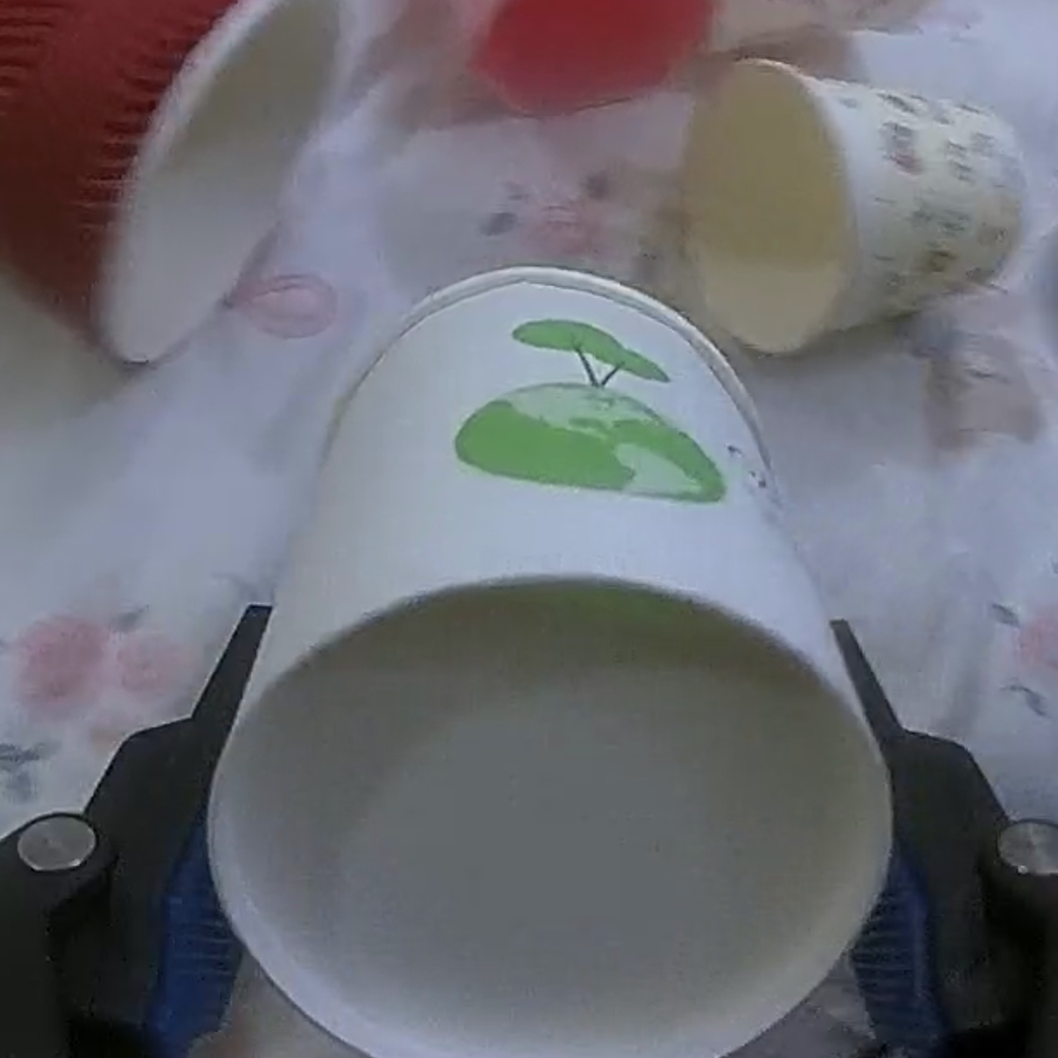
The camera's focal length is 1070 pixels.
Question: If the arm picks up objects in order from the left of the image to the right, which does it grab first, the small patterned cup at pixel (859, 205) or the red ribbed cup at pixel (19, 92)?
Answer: The red ribbed cup.

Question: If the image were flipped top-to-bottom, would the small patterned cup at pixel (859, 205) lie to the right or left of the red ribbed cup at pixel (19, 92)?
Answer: Right.

